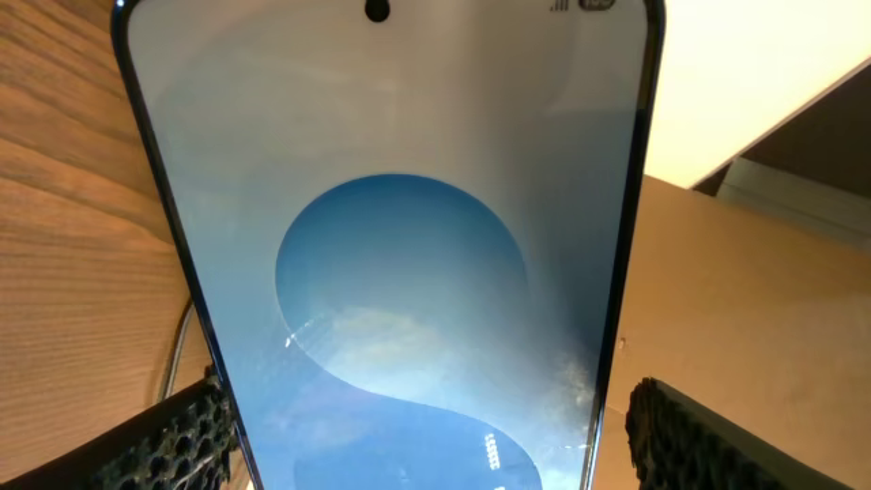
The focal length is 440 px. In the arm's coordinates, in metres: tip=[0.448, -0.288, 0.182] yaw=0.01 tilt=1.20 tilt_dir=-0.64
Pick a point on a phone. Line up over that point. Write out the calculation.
Phone: at (398, 140)
Spot straight below the gripper: (434, 401)
Error right in the image ≈ 0.024 m, ignoring height (the point only appears left of the landing spot because of the viewpoint)
Error up in the image ≈ 0.048 m
Image right, in the arm's axes = (cos(yaw), sin(yaw)) = (cos(0.01), sin(0.01)) = (1.000, 0.010)
Image up, in the arm's axes = (-sin(yaw), cos(yaw)) = (-0.010, 1.000)
Move = error right * image right + error up * image up = 0.024 * (1.000, 0.010) + 0.048 * (-0.010, 1.000) = (0.024, 0.048) m
Target = tip + move = (0.448, -0.288) + (0.024, 0.048) = (0.472, -0.240) m
Distance to move = sqrt(0.024^2 + 0.048^2) = 0.054 m
Lined up before the move (within 0.02 m)? 0.054 >= 0.02, so no
